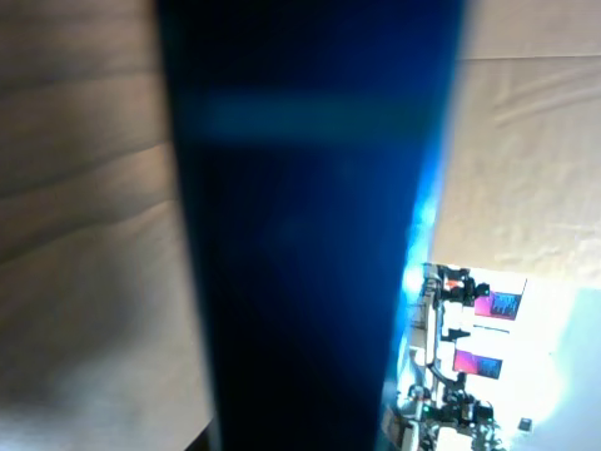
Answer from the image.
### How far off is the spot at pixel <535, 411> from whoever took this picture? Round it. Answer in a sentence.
The depth at the spot at pixel <535, 411> is 3.37 m.

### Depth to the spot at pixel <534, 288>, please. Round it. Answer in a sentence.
In camera coordinates, the spot at pixel <534, 288> has a depth of 2.85 m.

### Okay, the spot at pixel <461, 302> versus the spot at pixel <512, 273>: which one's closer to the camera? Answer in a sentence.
Weighing the spot at pixel <461, 302> against the spot at pixel <512, 273> for camera distance, the nearer is the spot at pixel <512, 273>.

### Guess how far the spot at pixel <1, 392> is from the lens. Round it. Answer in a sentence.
From the lens, the spot at pixel <1, 392> is about 0.10 m away.

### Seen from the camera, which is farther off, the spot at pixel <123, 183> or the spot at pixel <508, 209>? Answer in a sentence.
When the spot at pixel <123, 183> and the spot at pixel <508, 209> are compared by camera distance, the farther is the spot at pixel <508, 209>.

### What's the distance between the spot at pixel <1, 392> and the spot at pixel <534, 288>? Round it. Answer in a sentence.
distance from the spot at pixel <1, 392> to the spot at pixel <534, 288> is roughly 3.26 m

